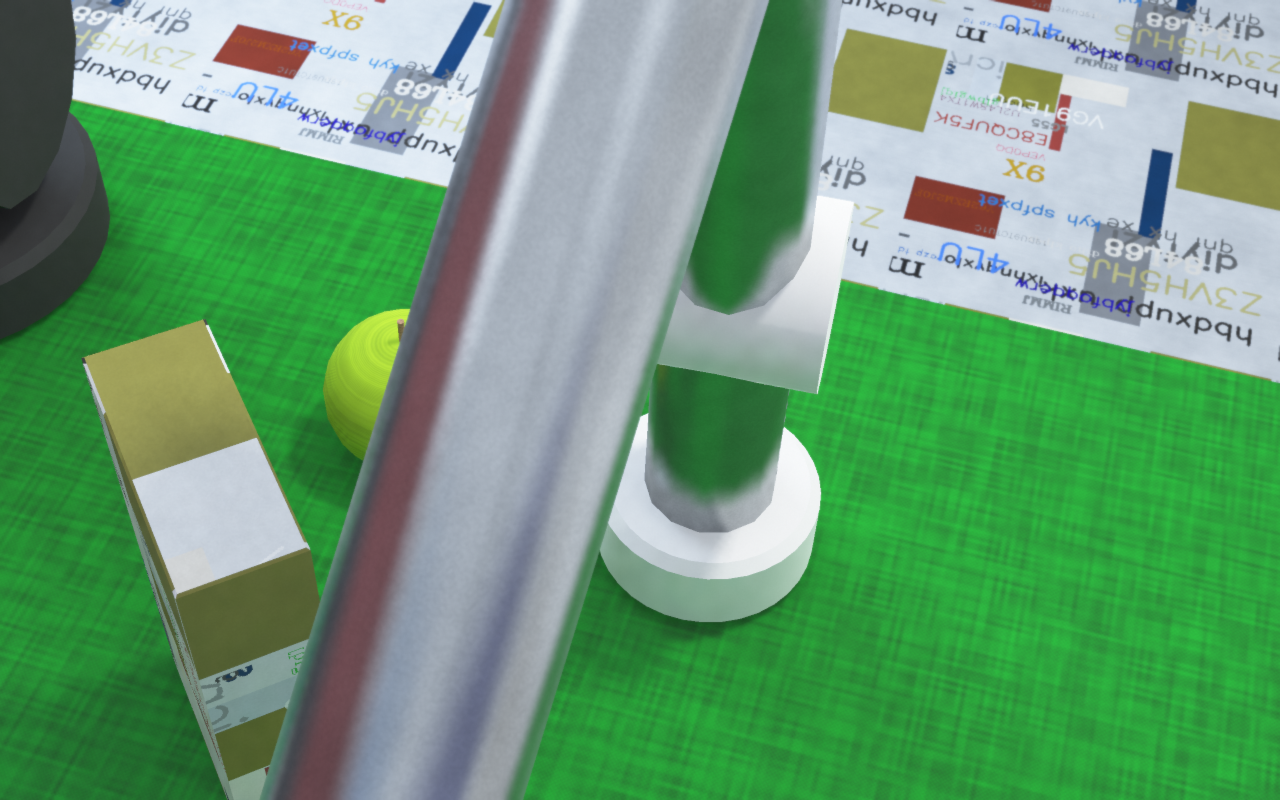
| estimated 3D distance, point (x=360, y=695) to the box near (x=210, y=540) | 6.6 in |
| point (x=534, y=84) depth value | 12.4 in |
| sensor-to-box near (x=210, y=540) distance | 18.5 in |
